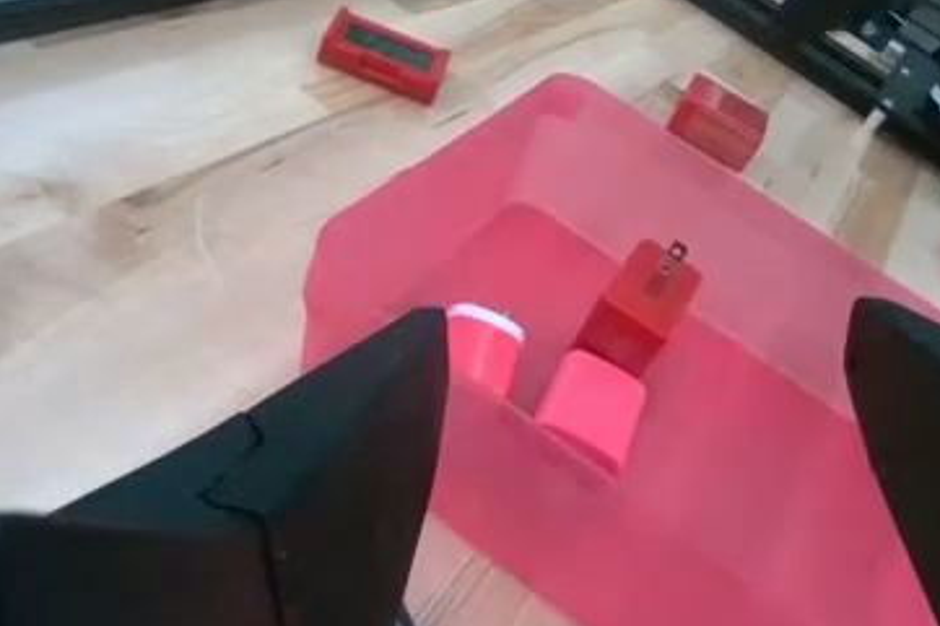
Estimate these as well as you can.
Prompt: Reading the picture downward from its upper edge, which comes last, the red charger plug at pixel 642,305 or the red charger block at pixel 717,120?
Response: the red charger plug

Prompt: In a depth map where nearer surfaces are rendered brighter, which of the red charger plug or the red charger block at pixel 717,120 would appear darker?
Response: the red charger block

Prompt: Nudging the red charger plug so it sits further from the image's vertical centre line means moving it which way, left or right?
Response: right

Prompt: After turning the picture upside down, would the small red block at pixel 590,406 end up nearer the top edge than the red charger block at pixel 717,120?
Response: yes

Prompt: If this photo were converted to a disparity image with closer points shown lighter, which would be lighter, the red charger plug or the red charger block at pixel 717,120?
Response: the red charger plug

